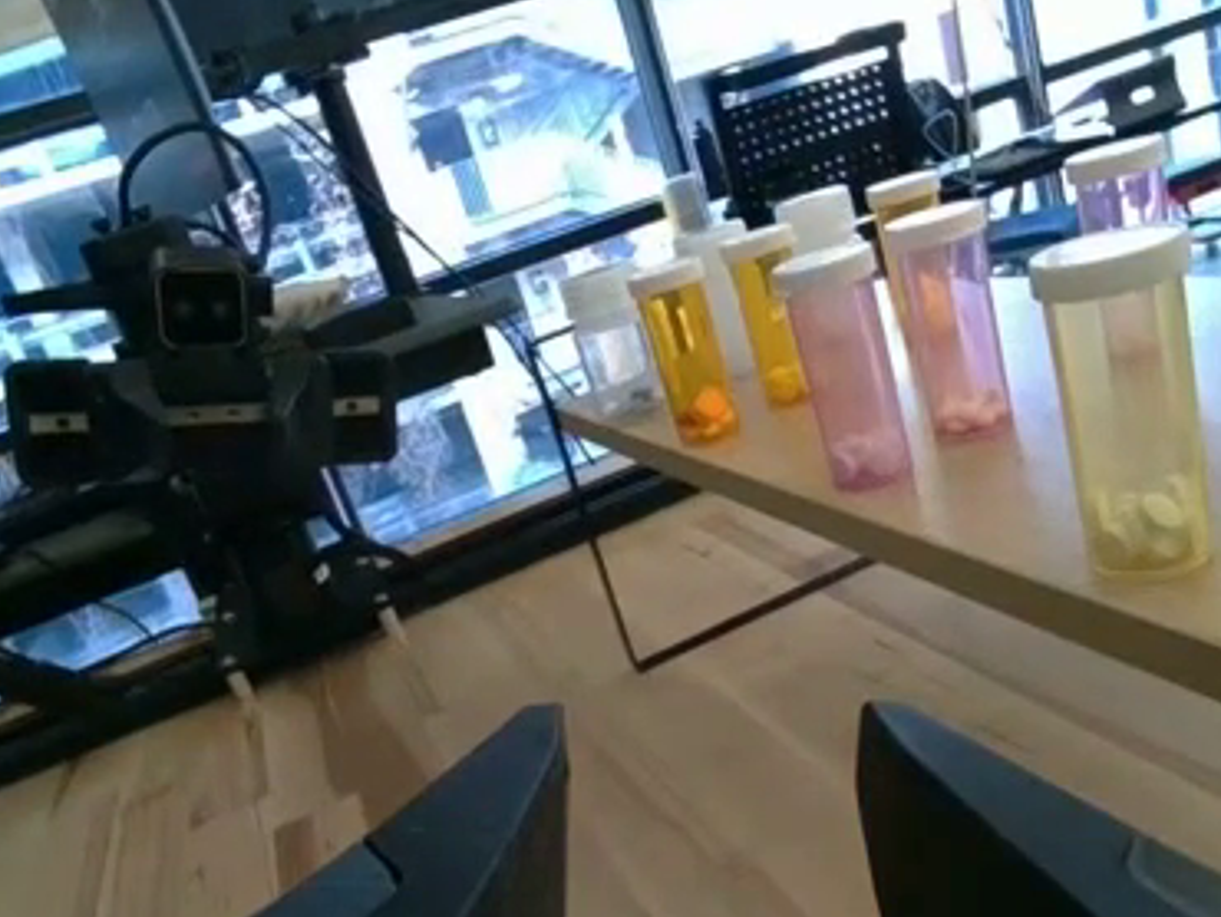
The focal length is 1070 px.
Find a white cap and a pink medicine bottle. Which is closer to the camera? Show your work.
White cap: at (1103, 265), depth ≈ 18.8 cm
Pink medicine bottle: at (823, 282), depth ≈ 27.4 cm
Depths: 18.8 < 27.4
Closer: white cap
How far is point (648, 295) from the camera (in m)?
0.357
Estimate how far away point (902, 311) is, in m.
0.294
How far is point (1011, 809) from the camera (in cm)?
8.0
